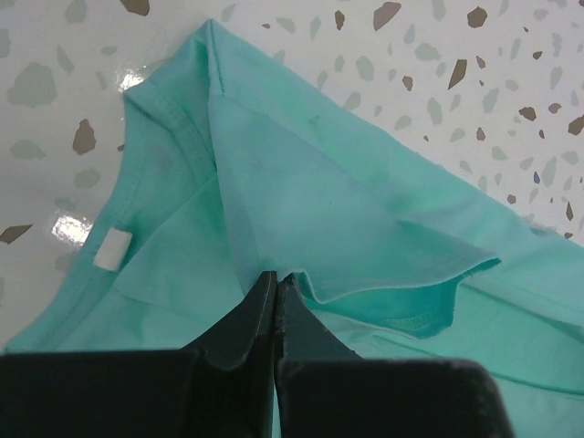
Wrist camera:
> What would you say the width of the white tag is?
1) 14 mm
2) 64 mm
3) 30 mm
1
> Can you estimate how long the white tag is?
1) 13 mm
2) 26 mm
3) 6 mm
2
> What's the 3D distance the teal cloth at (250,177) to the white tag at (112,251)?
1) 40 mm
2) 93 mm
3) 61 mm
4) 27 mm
2
